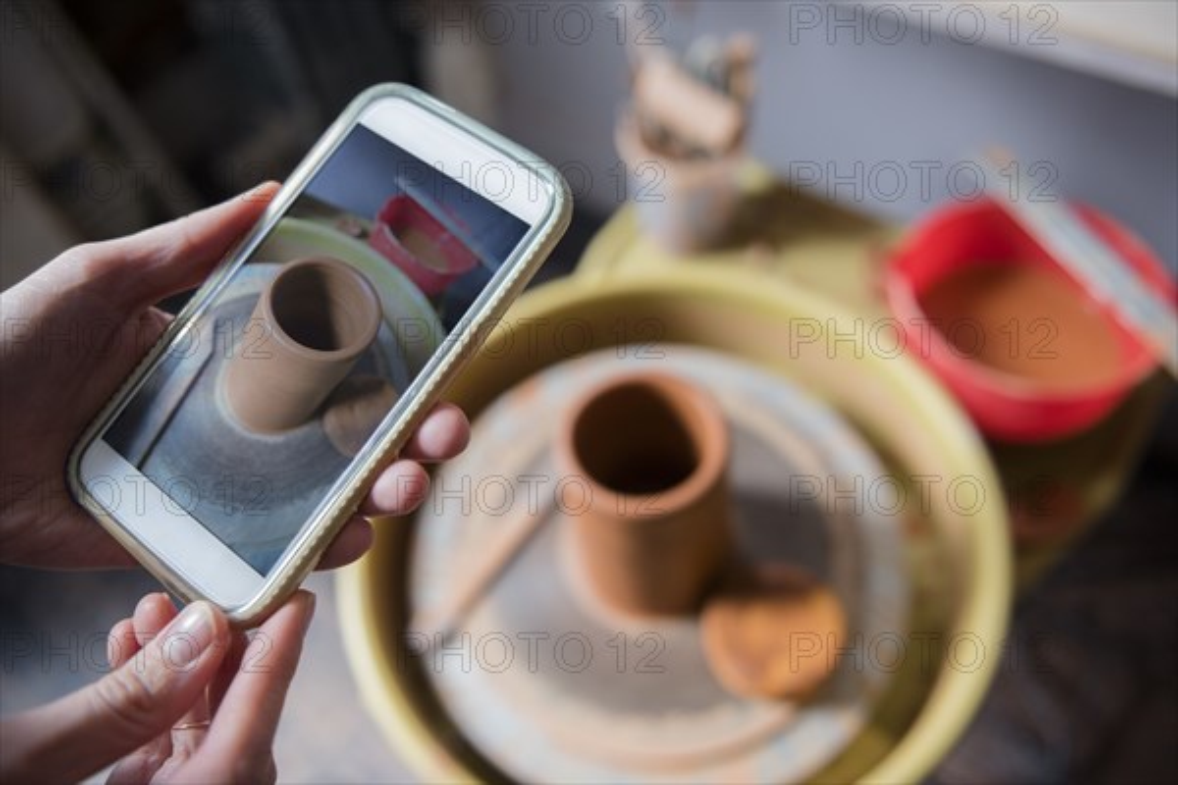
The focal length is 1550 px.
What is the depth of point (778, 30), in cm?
49.7
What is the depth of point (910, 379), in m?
0.450
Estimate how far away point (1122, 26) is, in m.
0.384
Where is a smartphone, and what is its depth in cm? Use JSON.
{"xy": [317, 348], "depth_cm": 35.9}
